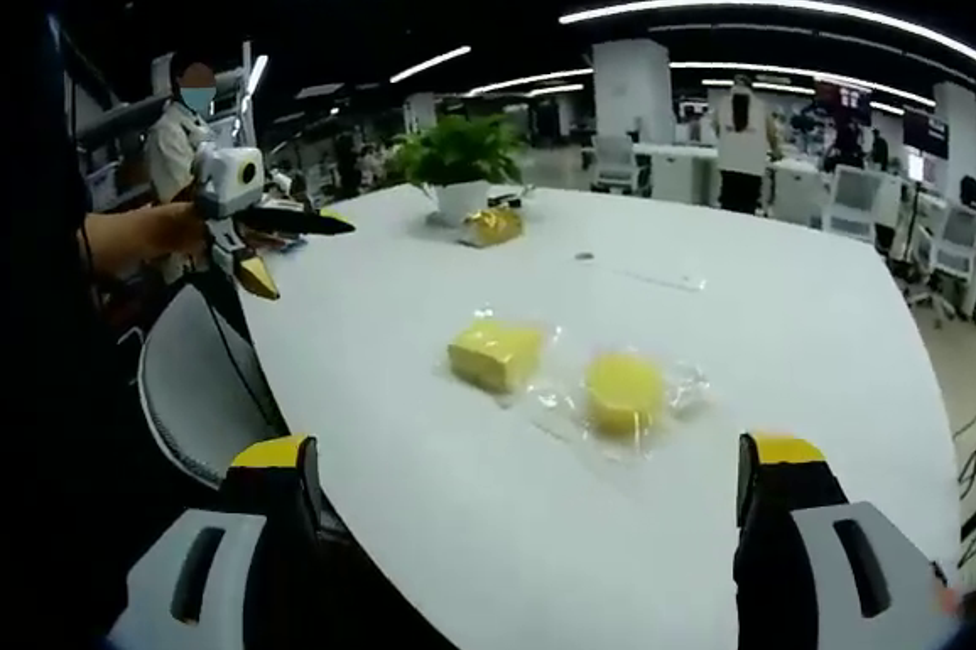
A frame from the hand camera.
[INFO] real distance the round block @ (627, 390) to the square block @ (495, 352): 5.8 inches
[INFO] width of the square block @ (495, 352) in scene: 4.0 inches
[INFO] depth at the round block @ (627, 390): 12.1 inches
